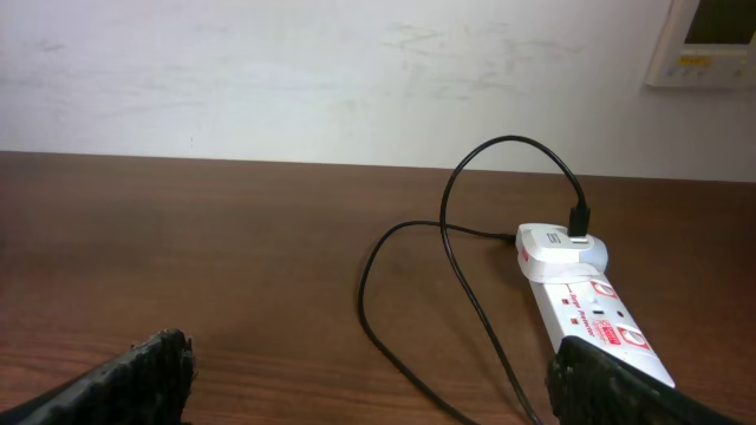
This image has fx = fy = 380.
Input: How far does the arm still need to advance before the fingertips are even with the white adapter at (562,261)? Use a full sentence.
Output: Along where the gripper points, the separation between its tips and the white adapter at (562,261) is 0.211 metres.
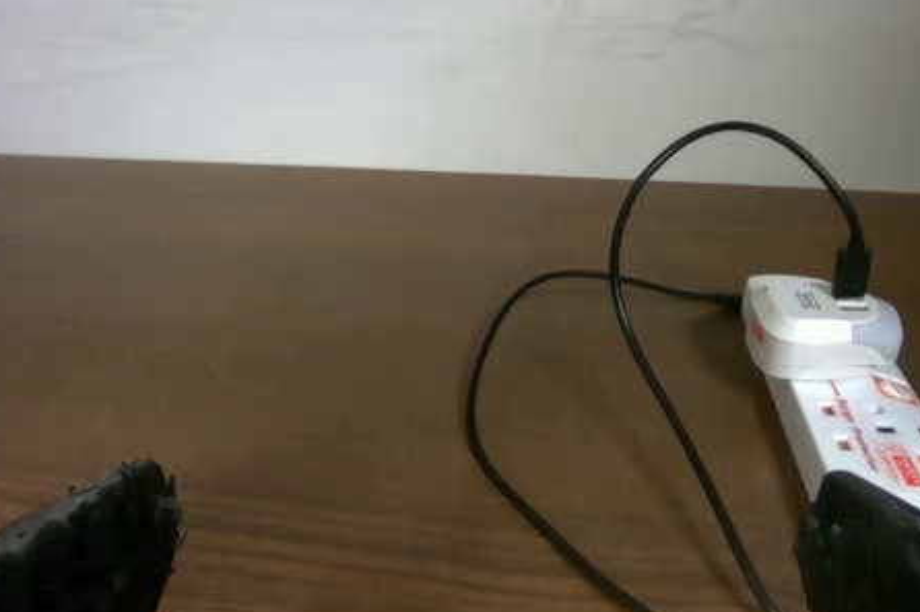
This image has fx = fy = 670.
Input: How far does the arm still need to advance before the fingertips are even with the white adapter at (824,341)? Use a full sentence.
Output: Along where the gripper points, the separation between its tips and the white adapter at (824,341) is 0.211 metres.
